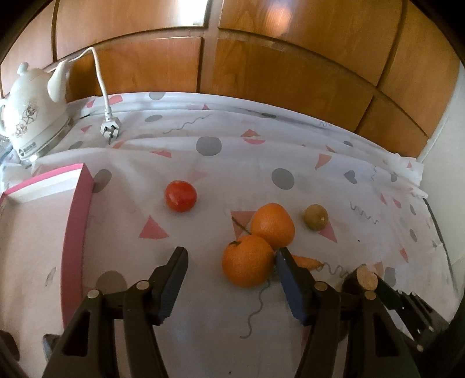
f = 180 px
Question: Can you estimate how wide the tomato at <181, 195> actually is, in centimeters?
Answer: 2.9

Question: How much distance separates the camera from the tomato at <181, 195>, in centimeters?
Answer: 14.7

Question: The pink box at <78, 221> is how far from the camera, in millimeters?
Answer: 112

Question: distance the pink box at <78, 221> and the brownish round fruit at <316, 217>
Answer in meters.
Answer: 0.225

